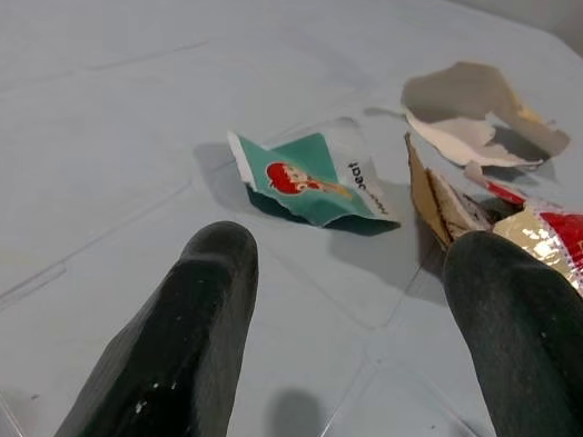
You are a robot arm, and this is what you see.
Operator: What's the length of the vector from the spot at [516, 35] to the spot at [10, 62]? Answer in cm. A rough figure will do. Leave out the unit.
Robot: 83
Operator: The spot at [8, 435] and the spot at [10, 62]: which is further from the camera?
Robot: spot at [10, 62]
Operator: How far is the spot at [391, 179] from the spot at [37, 185]? Answer in cm. A rough figure will do. Leave out the unit.
Robot: 19
Operator: Less than 60cm between the lens and the spot at [391, 179]? Reply YES or NO.
Robot: YES
